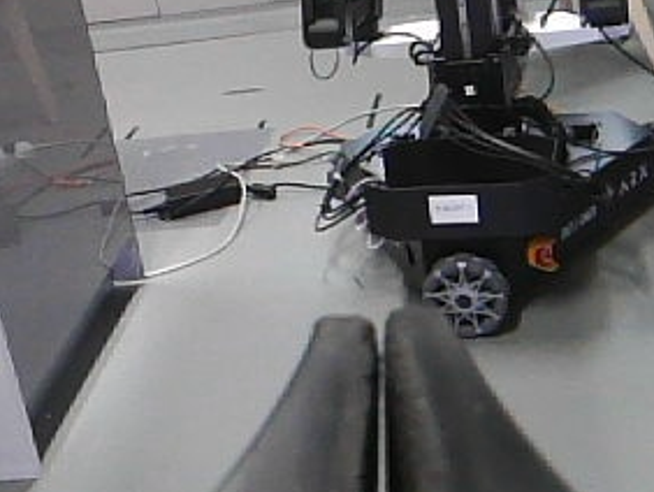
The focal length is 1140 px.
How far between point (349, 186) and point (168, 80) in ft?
5.10

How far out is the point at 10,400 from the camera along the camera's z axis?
180.4cm

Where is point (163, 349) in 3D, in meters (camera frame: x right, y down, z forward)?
(-0.296, 0.184, 2.143)

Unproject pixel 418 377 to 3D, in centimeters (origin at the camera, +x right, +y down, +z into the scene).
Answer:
(0.8, 1.1, 10.1)

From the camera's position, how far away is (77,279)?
210.5cm

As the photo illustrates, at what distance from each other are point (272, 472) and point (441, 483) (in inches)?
0.50

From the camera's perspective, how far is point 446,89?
6.585 ft

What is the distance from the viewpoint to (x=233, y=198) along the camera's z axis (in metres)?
2.73

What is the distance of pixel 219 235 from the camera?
2552mm

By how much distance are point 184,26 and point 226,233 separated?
5.949ft

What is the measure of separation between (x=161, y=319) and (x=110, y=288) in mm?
118

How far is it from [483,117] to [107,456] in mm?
882

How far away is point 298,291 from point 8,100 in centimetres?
68.9

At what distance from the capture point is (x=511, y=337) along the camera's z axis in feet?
6.44

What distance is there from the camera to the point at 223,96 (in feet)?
11.51

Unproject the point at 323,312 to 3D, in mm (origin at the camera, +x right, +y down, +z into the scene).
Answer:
(-7, 122, 2166)

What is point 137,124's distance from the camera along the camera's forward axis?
339.0cm

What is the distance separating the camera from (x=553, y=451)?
1677mm
